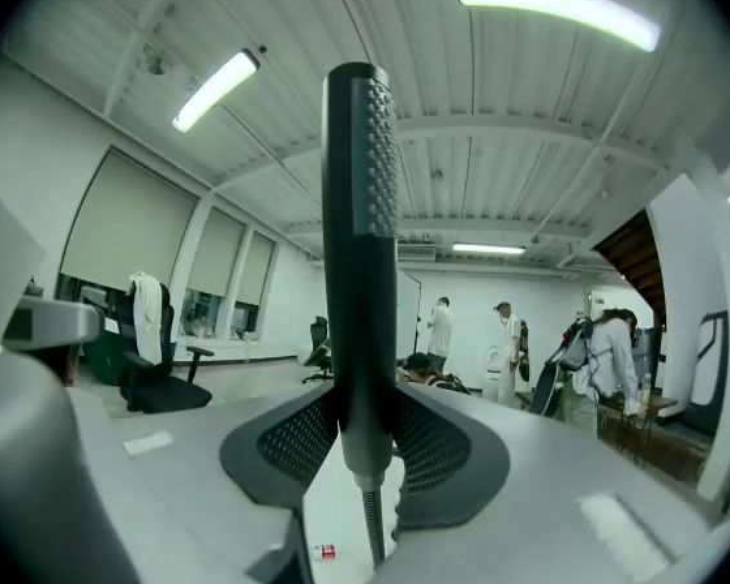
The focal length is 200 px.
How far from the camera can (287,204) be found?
120.68 inches

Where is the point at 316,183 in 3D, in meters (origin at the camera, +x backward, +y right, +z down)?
(-2.477, -0.681, -1.501)

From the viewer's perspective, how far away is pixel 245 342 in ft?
11.082

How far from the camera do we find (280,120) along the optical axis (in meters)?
1.486

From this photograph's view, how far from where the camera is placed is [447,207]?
2.559 metres

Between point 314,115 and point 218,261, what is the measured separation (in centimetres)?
274.3

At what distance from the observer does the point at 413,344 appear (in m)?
2.149

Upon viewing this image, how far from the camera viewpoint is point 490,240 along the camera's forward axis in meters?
3.081

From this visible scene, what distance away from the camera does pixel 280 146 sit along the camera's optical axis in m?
1.831

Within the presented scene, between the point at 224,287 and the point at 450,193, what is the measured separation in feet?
12.608

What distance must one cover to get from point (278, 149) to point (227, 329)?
9.585ft

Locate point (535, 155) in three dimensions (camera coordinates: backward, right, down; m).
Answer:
(-1.317, 1.664, -1.333)

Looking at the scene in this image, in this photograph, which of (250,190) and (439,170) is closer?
(439,170)

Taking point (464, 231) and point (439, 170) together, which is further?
point (464, 231)

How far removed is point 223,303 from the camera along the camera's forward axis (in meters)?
3.096

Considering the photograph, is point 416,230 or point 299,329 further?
point 299,329

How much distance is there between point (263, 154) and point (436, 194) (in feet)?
7.331
